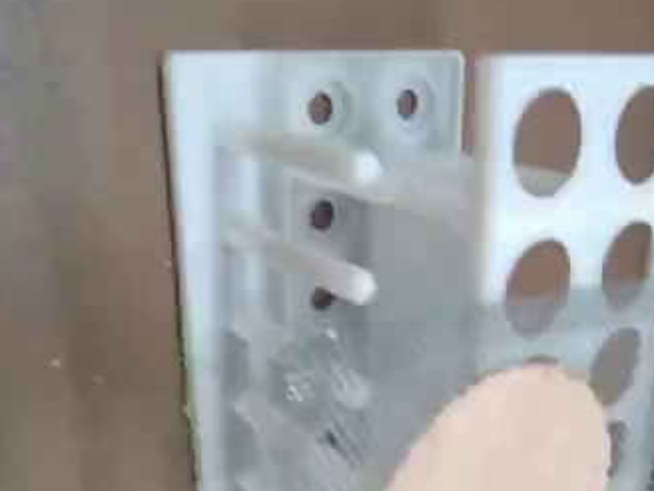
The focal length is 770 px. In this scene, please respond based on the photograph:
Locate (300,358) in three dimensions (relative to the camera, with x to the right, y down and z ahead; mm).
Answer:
(-7, 31, 208)

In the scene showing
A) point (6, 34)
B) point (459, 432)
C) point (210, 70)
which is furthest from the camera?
point (210, 70)

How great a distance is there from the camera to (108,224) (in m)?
0.220

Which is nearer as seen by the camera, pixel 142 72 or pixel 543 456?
pixel 543 456

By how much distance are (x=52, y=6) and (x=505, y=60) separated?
114 mm

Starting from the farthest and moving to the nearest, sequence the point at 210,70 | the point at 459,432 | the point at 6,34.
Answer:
the point at 210,70
the point at 6,34
the point at 459,432

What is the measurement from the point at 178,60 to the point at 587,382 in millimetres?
138

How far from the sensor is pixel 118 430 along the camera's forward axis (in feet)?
0.766

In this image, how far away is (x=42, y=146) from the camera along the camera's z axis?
20.7 cm

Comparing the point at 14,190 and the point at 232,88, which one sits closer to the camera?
the point at 14,190

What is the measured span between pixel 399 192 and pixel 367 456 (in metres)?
0.063

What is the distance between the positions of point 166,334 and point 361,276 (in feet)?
0.273

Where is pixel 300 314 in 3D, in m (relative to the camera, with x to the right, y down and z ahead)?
(-0.009, 0.023, 0.254)

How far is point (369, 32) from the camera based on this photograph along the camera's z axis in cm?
25.1

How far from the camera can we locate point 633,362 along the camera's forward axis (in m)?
0.203

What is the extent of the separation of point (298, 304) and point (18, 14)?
0.113m

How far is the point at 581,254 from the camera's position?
18.1cm

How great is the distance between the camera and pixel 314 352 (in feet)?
0.661

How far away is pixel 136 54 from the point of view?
215 mm

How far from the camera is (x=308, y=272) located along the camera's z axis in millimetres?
195

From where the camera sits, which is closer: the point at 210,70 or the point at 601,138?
the point at 601,138

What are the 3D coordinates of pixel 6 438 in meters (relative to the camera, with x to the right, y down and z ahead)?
(-0.090, 0.054, 0.217)

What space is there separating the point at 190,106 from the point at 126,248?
0.044m
